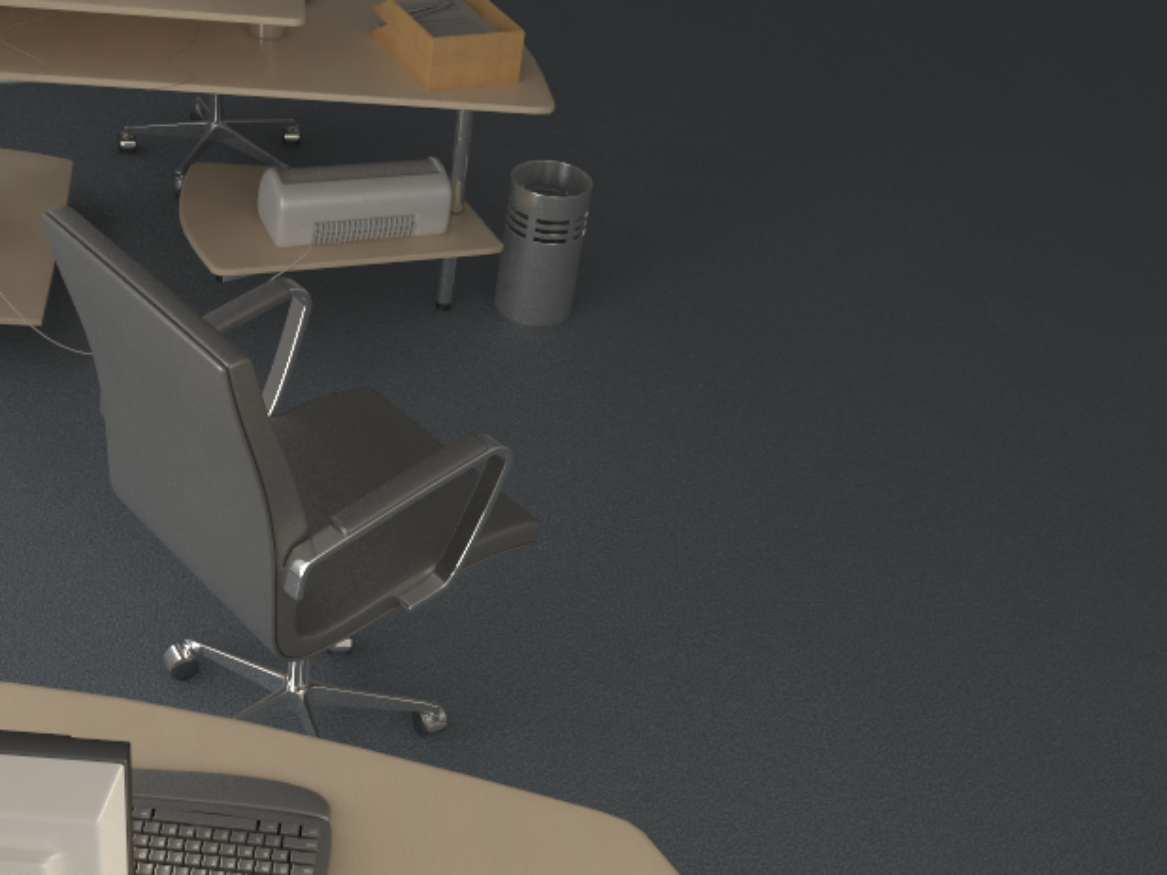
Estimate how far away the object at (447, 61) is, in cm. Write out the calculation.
Edge pixels: (373, 36), (523, 40)
Physical size ≈ 34.2 cm
Size in pixels = √((523 − 373)² + (40 − 36)²) = 150 px
Focal length ≈ 1670 px
Depth = focal length × physical size / size in pixels = 1670 × 34.2 / 150 = 380.8 cm
